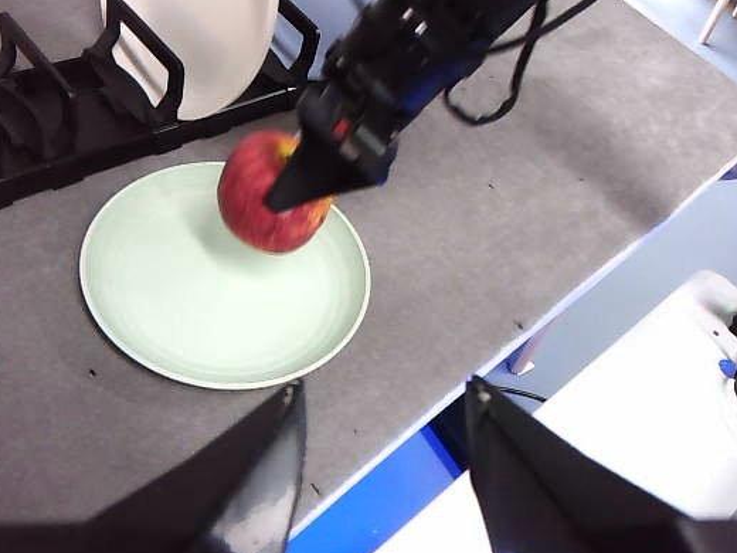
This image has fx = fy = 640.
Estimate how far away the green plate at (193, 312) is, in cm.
43.9
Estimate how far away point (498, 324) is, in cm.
52.4
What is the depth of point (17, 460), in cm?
36.7
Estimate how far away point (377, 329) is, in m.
0.488
